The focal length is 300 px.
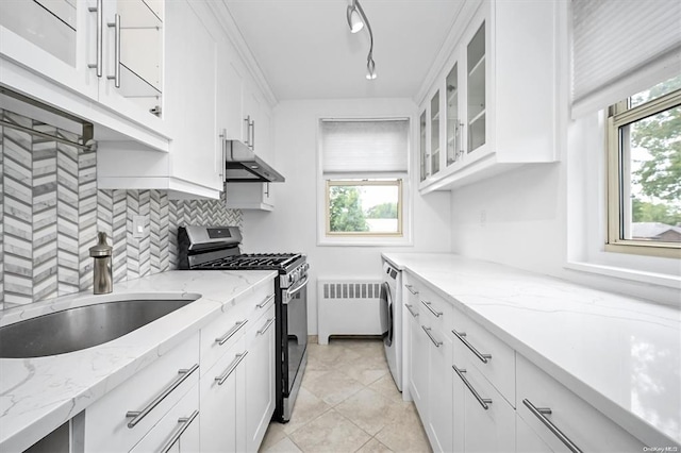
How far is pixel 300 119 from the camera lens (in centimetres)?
318

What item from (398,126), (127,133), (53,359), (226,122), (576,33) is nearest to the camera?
(53,359)

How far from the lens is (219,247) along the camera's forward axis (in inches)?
89.6

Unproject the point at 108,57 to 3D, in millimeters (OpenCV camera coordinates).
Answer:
(-715, -519, 909)

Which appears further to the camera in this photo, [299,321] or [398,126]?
[398,126]

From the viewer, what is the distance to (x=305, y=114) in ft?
10.4

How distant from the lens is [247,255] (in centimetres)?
256

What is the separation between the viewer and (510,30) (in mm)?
1462

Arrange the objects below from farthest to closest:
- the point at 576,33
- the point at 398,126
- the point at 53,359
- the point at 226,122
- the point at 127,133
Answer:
1. the point at 398,126
2. the point at 226,122
3. the point at 576,33
4. the point at 127,133
5. the point at 53,359

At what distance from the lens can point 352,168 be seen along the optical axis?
3215mm

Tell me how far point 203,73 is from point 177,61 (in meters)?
0.27

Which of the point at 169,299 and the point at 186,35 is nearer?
the point at 169,299

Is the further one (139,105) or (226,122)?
(226,122)

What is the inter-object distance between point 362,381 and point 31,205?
2.14 meters

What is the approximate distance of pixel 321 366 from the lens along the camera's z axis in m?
2.50

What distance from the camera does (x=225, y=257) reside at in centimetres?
232

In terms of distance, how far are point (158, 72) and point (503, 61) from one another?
1.57 metres

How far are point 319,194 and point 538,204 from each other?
6.71 ft

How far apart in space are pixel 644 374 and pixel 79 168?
1785 mm

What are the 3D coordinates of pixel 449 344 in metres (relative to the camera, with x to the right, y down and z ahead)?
(0.44, 0.47, 1.19)

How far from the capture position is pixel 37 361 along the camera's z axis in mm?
584

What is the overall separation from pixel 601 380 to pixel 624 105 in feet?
4.28

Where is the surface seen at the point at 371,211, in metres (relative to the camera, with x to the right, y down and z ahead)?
(0.35, -0.17, 3.29)
